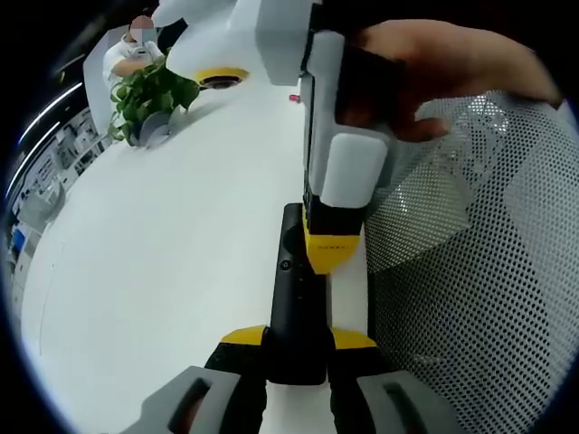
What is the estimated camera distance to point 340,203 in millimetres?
73

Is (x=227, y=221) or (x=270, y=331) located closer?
(x=270, y=331)

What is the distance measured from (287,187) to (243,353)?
0.566 ft

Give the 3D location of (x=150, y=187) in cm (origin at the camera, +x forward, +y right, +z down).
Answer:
(22.8, -23.2, -6.6)

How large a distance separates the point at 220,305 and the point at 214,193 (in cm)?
13.1

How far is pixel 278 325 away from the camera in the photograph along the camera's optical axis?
0.334 ft

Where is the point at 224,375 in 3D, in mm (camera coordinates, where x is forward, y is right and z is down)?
(55, -29, 57)

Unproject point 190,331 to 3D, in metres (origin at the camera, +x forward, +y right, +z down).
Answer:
(0.120, -0.087, 0.081)

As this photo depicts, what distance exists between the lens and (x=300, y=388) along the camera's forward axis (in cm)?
9.5

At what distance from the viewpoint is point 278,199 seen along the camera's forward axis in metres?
0.199

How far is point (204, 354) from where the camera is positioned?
109 millimetres

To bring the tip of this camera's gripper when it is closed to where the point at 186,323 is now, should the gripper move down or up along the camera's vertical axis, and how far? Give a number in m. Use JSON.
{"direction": "down", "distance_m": 0.026}

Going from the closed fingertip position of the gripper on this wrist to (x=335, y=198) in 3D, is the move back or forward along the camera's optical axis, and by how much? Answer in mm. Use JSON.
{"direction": "back", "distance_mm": 54}

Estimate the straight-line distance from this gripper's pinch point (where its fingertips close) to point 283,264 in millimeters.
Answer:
28

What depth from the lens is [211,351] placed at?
112 millimetres

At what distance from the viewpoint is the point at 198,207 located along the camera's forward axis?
196 mm

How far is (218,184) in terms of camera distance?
0.217 m

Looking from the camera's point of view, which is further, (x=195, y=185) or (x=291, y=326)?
(x=195, y=185)

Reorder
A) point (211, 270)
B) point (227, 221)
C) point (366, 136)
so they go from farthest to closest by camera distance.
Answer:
point (227, 221)
point (211, 270)
point (366, 136)

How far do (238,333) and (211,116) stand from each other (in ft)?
1.718

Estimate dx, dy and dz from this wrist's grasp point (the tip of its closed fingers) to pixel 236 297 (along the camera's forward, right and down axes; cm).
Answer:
(1.5, -4.6, 0.3)

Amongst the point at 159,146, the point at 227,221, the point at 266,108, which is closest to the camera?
the point at 227,221

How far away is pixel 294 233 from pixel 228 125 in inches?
12.78

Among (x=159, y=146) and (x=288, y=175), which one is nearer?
(x=288, y=175)

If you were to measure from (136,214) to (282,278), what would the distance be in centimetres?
23.6

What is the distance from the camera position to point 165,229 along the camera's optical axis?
17.9 centimetres

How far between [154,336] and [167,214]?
0.465 feet
